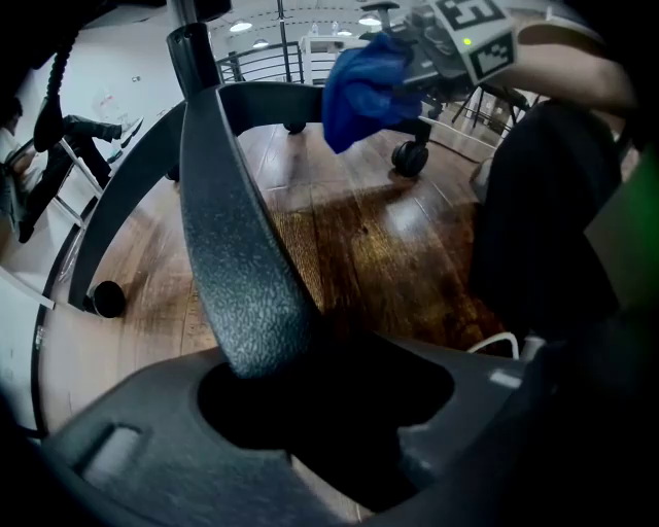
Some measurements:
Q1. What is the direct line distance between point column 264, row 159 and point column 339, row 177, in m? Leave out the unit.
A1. 0.195

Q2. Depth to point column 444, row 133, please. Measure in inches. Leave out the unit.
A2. 18.2

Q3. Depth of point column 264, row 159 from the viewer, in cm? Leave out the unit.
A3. 30.6

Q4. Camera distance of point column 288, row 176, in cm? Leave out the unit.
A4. 25.9

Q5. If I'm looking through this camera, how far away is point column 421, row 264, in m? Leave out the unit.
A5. 0.167

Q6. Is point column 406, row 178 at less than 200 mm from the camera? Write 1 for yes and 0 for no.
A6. 0

